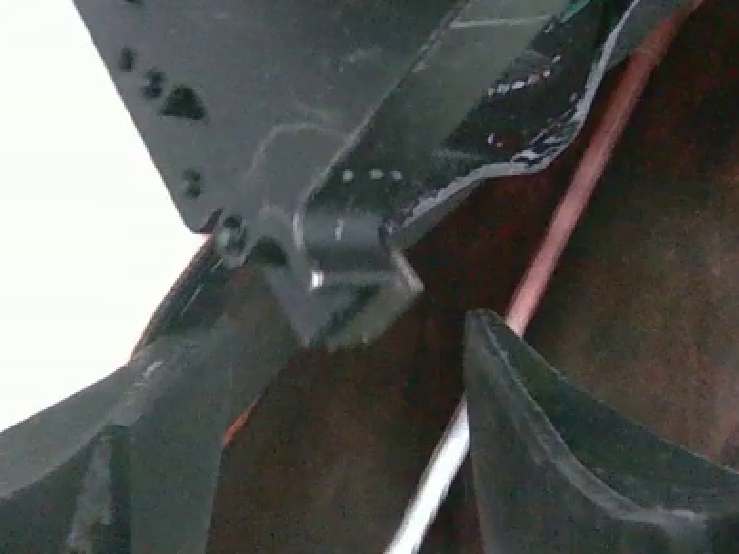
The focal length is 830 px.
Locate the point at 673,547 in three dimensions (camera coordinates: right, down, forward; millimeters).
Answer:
(16, 14, 45)

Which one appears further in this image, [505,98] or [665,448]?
[505,98]

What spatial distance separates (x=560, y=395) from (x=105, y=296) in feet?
0.831

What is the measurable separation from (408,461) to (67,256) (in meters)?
0.187

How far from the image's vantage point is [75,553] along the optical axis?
75 millimetres

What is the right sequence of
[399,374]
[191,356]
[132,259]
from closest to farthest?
1. [191,356]
2. [399,374]
3. [132,259]

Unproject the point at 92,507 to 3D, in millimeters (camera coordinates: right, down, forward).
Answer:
(-26, 21, 79)

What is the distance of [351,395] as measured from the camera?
0.673ft

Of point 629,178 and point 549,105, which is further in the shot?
point 629,178

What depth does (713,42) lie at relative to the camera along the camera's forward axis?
174 millimetres

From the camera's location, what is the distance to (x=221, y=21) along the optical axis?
0.075m

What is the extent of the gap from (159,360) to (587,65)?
82mm

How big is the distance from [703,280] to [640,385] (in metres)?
0.025

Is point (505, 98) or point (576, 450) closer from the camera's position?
point (576, 450)

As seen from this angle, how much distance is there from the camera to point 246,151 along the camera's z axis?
74 mm

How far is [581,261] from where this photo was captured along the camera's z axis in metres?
0.189

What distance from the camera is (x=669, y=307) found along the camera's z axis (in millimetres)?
172

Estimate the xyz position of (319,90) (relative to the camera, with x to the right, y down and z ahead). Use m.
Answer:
(-0.004, -0.015, 0.067)

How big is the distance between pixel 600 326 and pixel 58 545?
13.6cm

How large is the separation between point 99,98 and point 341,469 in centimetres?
20.4

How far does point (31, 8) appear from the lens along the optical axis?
341 millimetres

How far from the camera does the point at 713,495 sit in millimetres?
67

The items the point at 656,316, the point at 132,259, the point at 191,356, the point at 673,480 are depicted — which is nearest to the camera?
the point at 673,480
